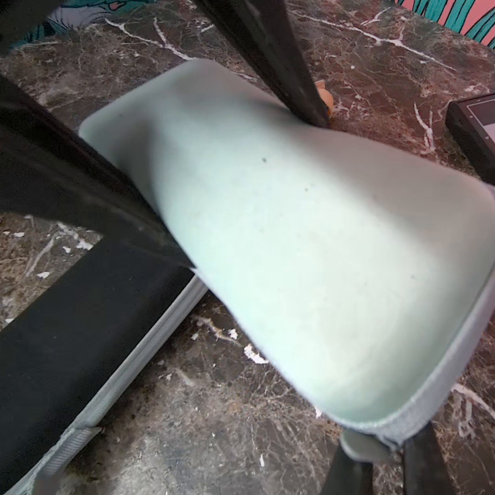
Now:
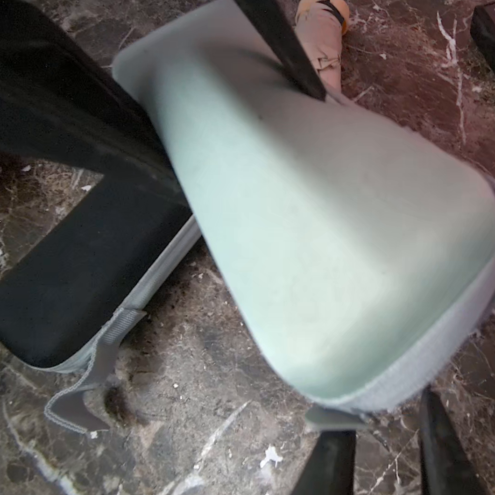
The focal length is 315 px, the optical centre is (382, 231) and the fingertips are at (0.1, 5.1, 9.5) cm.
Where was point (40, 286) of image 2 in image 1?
out of view
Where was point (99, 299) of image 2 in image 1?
[46, 418]
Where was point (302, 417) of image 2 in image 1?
out of view
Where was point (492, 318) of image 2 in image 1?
[485, 415]
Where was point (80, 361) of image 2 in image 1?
out of view
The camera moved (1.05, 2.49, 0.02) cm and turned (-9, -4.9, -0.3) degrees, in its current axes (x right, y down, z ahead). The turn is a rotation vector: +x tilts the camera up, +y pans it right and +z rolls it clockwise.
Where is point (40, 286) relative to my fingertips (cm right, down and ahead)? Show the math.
Same point in image 1: out of view, so can't triangulate
Estimated depth ≈ 18.9 cm
Right of the camera ≈ -20.7 cm
Down from the camera ≈ 3.0 cm
Offset = (right, down, depth) − fingertips = (-20.7, 3.0, 18.9) − (0.1, 5.1, 9.5) = (-20.8, -2.1, 9.4) cm
If I closed now, would that point be between the fingertips? no
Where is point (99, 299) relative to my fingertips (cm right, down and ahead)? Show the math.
Same point in image 1: (46, 418)
Lens distortion: small, but non-square pixels can throw off triangulation
Estimated depth ≈ 18.9 cm
Right of the camera ≈ -17.1 cm
Down from the camera ≈ 3.8 cm
Offset = (right, down, depth) − fingertips = (-17.1, 3.8, 18.9) − (0.1, 5.1, 9.5) = (-17.2, -1.3, 9.4) cm
If I closed now, would that point be between the fingertips? no
